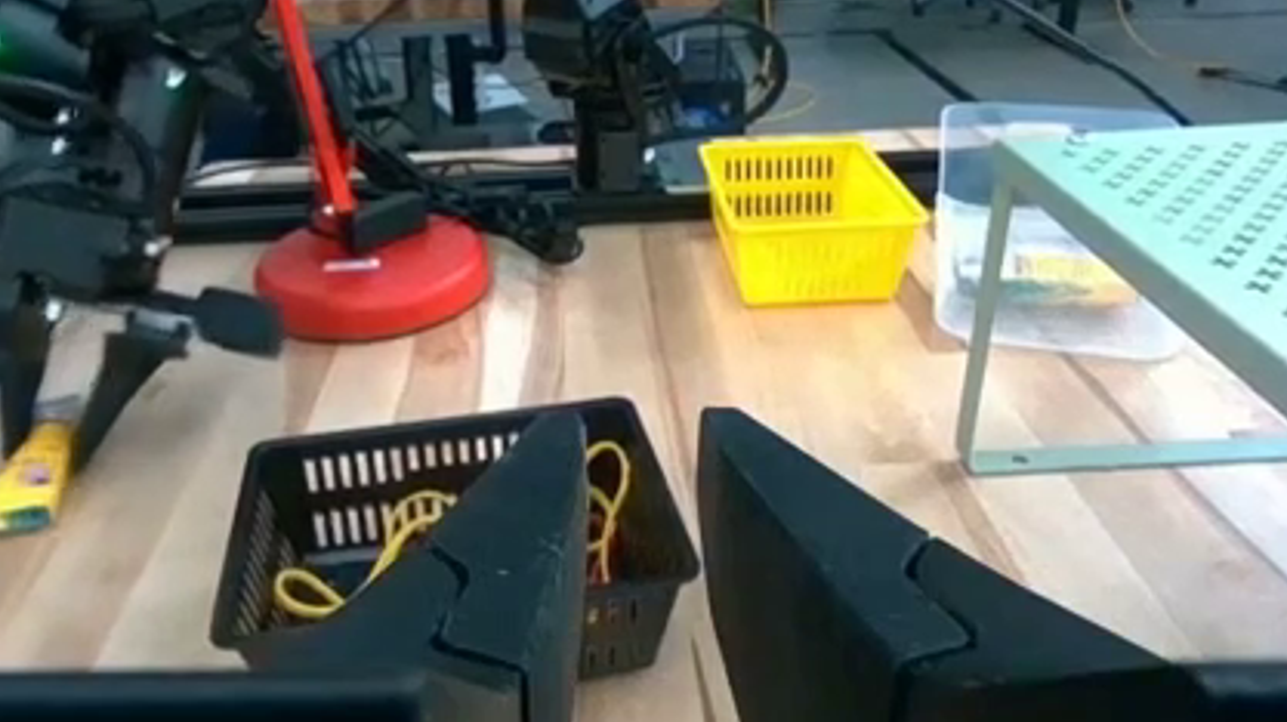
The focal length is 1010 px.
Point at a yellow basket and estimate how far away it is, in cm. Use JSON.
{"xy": [791, 195], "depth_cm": 69.9}
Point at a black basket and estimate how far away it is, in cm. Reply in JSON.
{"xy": [325, 476], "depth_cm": 40.4}
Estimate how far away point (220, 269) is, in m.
0.69
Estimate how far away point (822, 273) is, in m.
0.59
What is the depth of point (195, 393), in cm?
54.1
